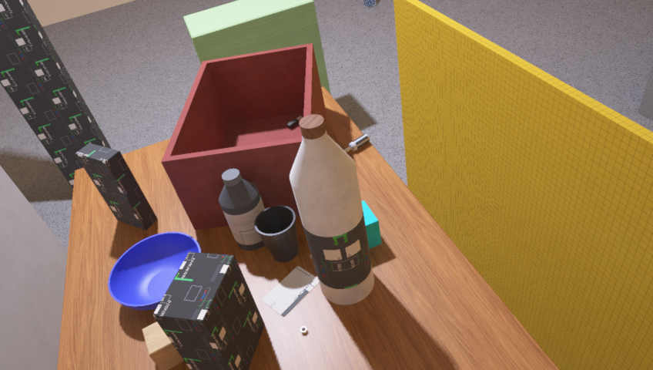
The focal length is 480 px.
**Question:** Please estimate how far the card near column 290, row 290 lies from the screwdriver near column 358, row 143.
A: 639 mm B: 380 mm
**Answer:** B

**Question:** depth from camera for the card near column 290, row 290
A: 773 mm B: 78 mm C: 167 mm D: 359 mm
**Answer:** A

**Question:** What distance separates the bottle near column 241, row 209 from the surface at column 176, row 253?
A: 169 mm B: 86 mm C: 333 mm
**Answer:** A

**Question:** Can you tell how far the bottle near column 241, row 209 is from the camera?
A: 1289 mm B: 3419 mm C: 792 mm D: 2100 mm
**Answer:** C

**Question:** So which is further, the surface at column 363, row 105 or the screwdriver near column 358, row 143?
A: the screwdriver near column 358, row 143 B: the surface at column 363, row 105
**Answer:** B

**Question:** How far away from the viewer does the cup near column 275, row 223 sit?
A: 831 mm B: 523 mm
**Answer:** A

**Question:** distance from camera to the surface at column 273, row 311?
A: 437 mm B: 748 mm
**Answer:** B

